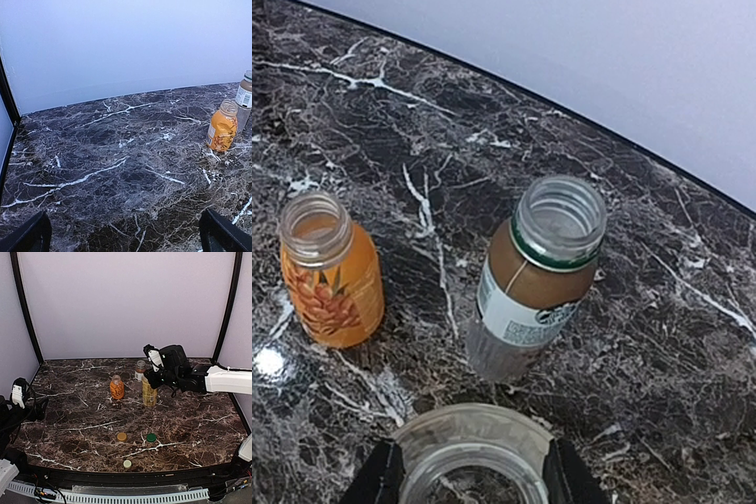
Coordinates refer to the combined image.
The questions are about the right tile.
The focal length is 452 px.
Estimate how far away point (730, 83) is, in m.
0.374
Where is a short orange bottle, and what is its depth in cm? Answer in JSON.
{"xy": [331, 273], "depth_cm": 23.7}
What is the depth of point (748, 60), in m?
0.347
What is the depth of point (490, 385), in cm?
30.0
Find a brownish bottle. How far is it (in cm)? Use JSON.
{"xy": [535, 276], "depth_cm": 18.6}
